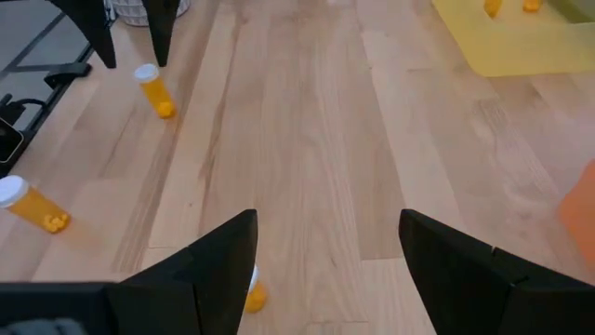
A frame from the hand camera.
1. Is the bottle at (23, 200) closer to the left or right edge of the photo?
left
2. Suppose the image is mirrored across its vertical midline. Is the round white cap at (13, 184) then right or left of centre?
right
